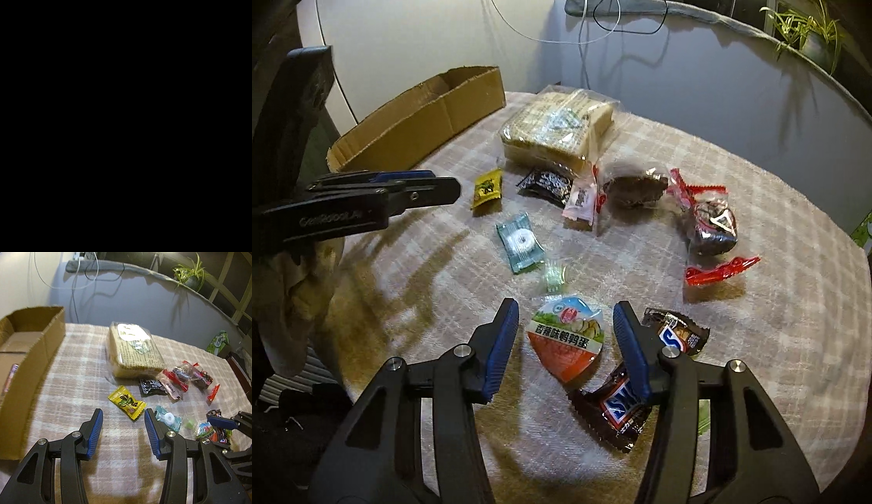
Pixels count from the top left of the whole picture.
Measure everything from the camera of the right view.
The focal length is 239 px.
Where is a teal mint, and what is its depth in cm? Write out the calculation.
Position in the image: (519, 242)
Edge pixels: (505, 250), (536, 237)
Size in the image = sqrt((536 - 505)^2 + (250 - 237)^2) = 34 px
True size ≈ 2.3 cm
Depth = focal length * true size / size in the image = 239 * 2.3 / 34 = 16.2 cm
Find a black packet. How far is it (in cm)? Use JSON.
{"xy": [547, 184], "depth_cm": 18.6}
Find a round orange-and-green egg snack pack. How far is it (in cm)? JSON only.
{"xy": [566, 345], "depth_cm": 11.0}
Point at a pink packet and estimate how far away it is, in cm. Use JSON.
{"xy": [581, 200], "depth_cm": 17.7}
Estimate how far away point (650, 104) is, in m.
0.580
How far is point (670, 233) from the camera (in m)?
0.165
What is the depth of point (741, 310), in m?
0.127
